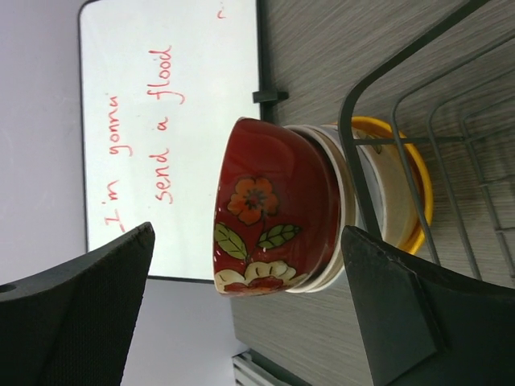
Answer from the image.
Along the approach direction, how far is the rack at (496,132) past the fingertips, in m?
0.081 m from the fingertips.

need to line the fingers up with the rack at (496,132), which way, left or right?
It's right for the rack at (496,132).

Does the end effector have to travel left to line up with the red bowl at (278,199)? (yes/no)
No.

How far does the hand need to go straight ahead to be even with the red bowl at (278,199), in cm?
1.7 cm along the approach axis.

